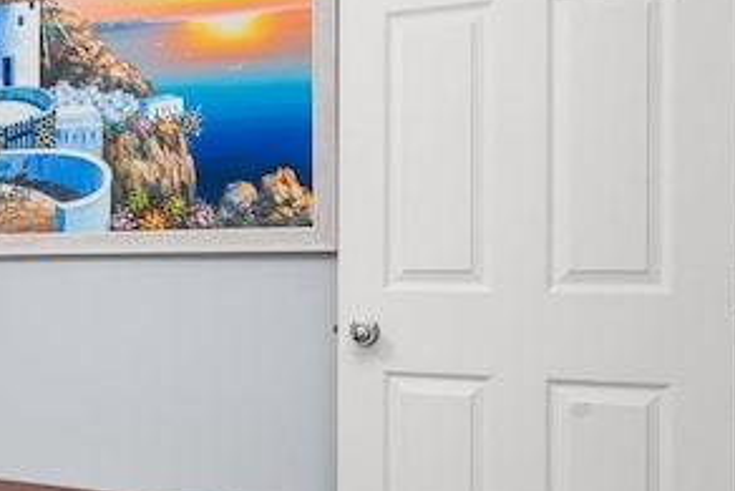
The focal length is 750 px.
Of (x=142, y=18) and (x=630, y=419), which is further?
(x=142, y=18)

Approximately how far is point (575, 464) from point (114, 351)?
4.05 feet

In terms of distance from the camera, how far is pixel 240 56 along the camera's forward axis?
6.47 feet

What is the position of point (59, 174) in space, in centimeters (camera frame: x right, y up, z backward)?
(-88, 20, -208)

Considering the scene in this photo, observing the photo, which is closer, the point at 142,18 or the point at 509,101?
the point at 509,101

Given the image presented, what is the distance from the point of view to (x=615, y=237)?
66.2 inches

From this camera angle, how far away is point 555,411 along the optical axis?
1675mm

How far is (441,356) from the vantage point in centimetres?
172

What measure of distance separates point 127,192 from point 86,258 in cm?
23

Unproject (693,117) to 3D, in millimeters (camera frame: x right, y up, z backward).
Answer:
(645, 250, -1669)

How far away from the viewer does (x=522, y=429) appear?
5.50 ft

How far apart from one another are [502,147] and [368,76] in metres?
0.35

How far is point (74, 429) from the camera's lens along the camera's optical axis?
6.70 feet

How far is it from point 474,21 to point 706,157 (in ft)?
1.83

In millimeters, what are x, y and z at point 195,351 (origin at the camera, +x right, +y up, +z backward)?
(-475, -291, -1992)

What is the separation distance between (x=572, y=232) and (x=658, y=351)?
30 centimetres

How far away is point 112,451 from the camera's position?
2.02 metres

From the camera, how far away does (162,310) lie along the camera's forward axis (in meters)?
2.02

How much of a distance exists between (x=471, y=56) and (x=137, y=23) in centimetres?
92

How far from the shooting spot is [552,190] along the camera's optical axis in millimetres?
1712
